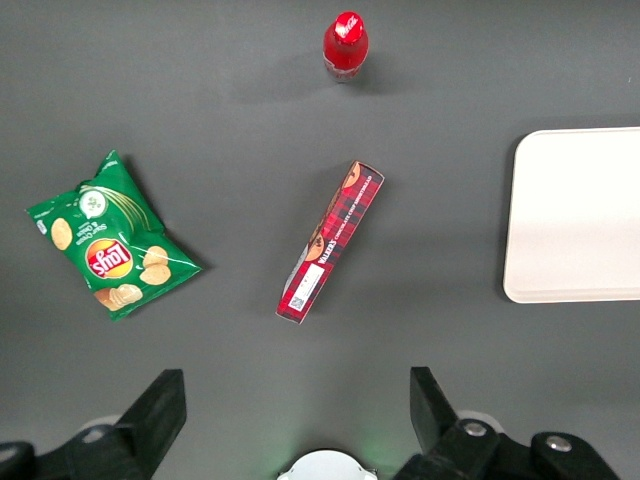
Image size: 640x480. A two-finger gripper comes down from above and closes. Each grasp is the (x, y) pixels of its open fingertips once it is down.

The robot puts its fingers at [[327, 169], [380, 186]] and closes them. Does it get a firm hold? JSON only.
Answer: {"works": false, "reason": "off_balance"}

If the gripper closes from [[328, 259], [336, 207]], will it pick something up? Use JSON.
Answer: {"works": false, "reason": "too_narrow"}

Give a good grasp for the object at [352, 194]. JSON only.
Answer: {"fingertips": [[308, 233], [346, 252]]}

